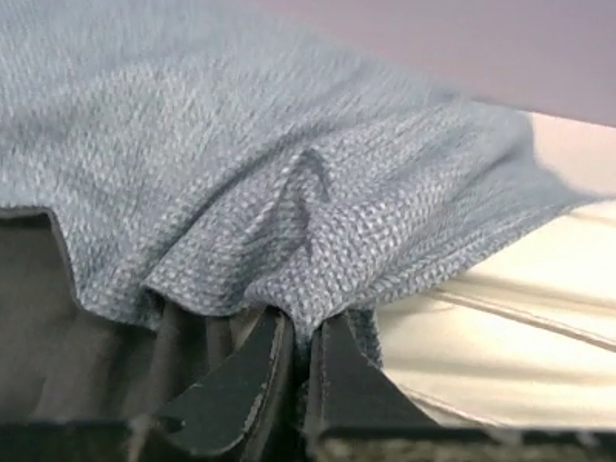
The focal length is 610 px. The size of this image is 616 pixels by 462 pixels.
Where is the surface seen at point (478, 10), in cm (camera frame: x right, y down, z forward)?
(19.4, -25.2, 68.3)

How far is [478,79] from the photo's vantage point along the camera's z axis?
30.80 inches

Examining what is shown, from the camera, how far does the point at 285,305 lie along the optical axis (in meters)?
0.125

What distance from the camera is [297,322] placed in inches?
4.74

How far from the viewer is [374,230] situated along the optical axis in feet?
0.477

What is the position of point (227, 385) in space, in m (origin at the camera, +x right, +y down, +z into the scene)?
(-0.012, 0.023, 0.089)

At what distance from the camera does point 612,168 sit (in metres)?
0.872

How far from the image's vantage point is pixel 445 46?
0.728m

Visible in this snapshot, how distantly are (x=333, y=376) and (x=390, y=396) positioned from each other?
0.011m

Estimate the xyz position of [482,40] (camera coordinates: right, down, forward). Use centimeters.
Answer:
(21.2, -23.0, 72.4)

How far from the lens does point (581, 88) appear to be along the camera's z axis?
81.5cm

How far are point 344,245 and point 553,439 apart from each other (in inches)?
4.20

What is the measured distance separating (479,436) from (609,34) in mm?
830

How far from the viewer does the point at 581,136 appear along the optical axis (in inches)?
34.89

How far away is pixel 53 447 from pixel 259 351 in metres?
0.072

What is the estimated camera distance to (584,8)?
2.272 ft
